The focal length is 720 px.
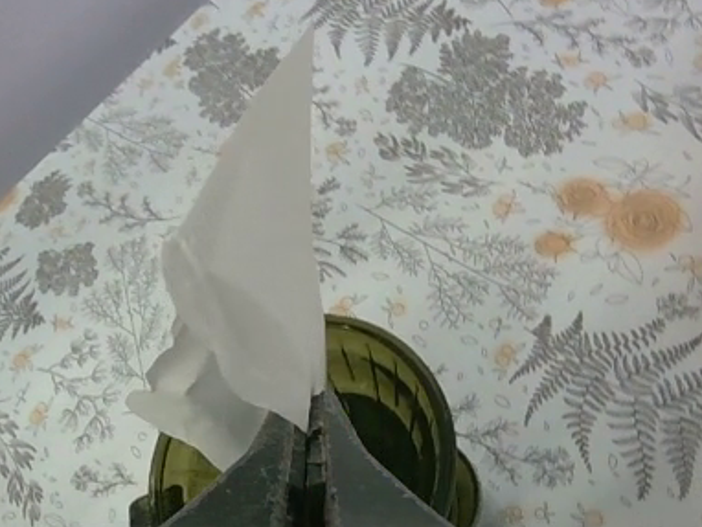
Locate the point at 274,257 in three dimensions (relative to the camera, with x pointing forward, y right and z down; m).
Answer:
(0.146, -0.016, -0.001)

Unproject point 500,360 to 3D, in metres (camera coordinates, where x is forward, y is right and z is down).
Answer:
(0.441, 0.091, 0.060)

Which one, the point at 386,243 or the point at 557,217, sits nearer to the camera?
the point at 557,217

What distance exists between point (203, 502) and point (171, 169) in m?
0.559

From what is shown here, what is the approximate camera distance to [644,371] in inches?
16.22

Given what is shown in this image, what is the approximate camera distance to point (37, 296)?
0.595 m

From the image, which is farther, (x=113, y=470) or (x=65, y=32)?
(x=65, y=32)

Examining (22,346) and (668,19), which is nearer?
(668,19)

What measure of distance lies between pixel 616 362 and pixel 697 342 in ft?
0.146

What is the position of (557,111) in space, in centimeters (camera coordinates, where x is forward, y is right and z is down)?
(52.2, 14.4, -10.6)

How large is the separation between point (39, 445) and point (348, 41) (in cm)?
41.1

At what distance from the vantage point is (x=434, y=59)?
0.583 metres

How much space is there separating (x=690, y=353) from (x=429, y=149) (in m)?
0.230

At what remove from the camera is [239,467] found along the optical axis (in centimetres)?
10.0

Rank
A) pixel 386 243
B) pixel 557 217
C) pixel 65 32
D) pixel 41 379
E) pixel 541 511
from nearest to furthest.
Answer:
1. pixel 541 511
2. pixel 557 217
3. pixel 386 243
4. pixel 41 379
5. pixel 65 32

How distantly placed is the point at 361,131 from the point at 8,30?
14.02 inches

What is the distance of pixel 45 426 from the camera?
0.525 metres

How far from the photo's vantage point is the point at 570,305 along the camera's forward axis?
1.462 feet

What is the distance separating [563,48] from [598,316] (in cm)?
21.9

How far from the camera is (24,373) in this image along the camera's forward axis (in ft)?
1.828

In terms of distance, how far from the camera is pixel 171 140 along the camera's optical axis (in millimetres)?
637

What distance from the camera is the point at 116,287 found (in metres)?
0.571

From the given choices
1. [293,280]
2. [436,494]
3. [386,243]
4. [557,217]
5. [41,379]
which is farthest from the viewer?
[41,379]
